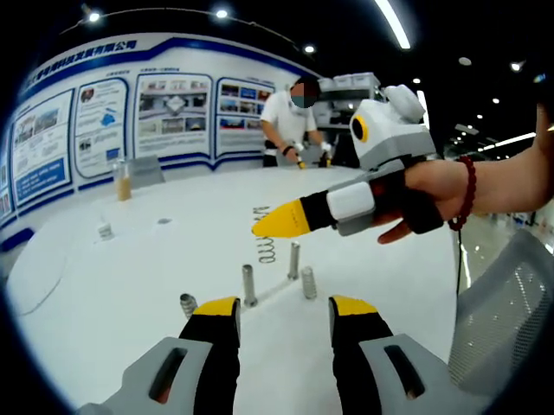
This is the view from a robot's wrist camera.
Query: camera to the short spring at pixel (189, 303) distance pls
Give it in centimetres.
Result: About 13.6 centimetres
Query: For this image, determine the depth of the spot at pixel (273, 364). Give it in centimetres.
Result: About 12.9 centimetres
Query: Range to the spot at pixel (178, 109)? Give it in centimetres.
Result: About 161.2 centimetres
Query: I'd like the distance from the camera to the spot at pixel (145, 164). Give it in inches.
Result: About 52.8 inches
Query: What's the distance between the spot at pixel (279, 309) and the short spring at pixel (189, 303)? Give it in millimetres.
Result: About 108 millimetres
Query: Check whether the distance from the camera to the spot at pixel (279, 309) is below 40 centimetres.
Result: Yes
